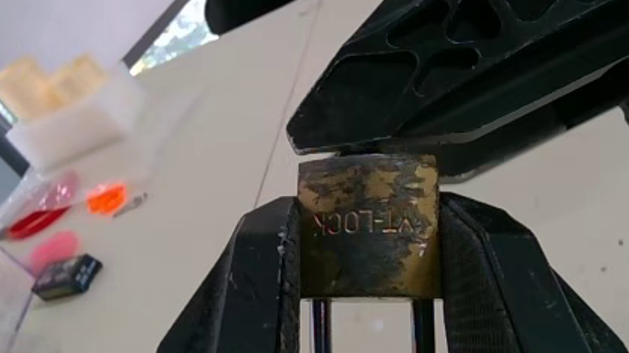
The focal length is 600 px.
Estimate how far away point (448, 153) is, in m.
0.11
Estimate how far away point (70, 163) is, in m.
0.63
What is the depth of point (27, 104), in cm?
62.2
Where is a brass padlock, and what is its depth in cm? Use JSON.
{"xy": [368, 207], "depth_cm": 9.4}
